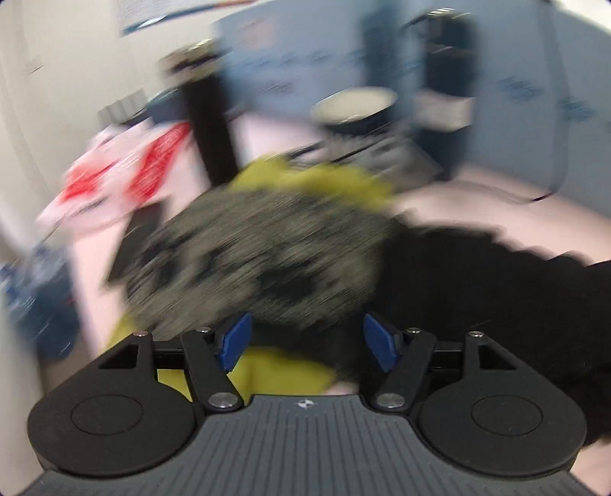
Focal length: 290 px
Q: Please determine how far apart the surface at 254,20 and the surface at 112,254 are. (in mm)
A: 552 millimeters.
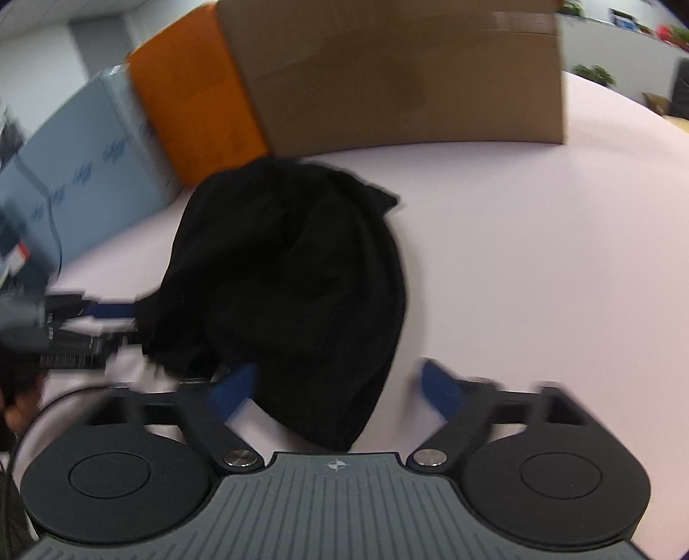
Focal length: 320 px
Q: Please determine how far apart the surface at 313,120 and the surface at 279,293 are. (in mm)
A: 302 millimeters.
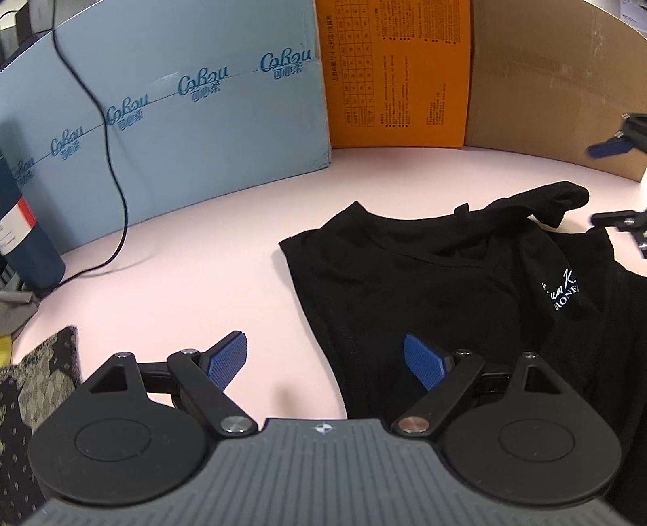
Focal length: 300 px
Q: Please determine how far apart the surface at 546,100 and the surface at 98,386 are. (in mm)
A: 523 millimeters.
